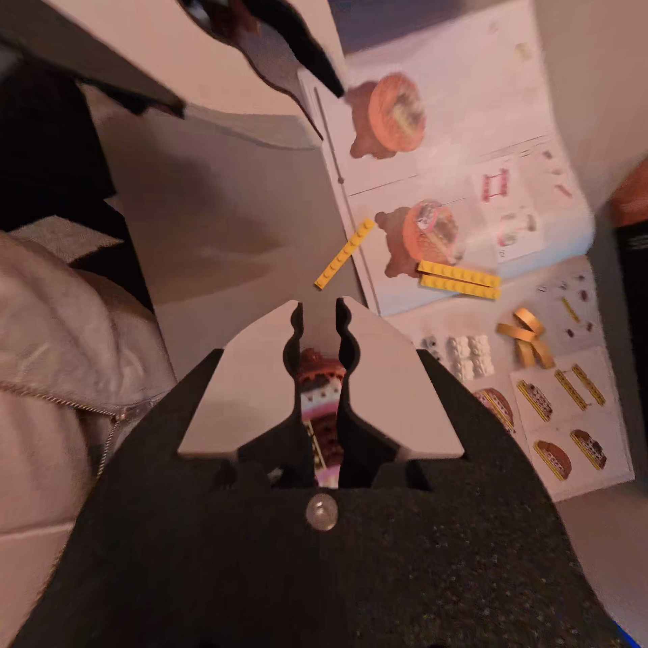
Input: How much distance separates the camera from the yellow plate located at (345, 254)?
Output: about 21.1 cm
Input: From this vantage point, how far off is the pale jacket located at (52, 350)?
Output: about 15.2 cm
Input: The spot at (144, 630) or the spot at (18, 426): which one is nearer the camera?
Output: the spot at (144, 630)
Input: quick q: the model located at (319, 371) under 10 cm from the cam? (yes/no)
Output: no
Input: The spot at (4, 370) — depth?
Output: about 13.1 cm
